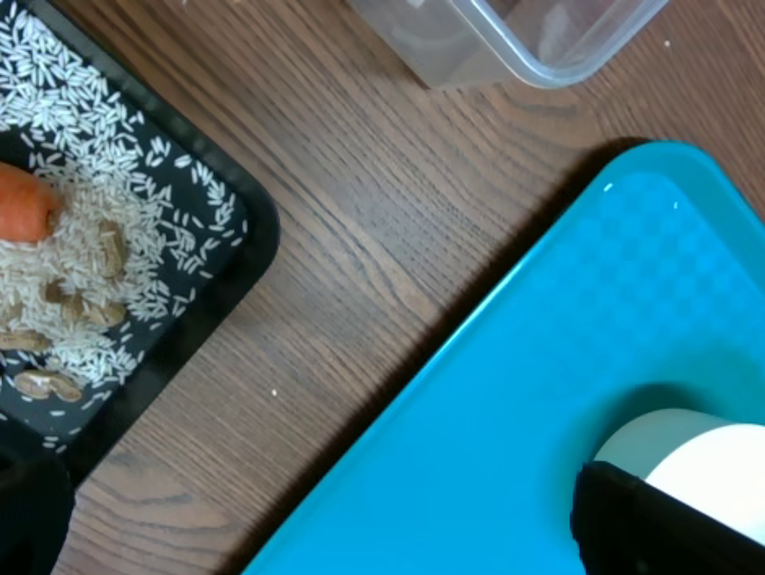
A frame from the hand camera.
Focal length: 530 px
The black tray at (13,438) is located 21.5 centimeters from the end effector's fingertips.
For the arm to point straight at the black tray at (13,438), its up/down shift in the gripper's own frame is 9.8 centimeters down.
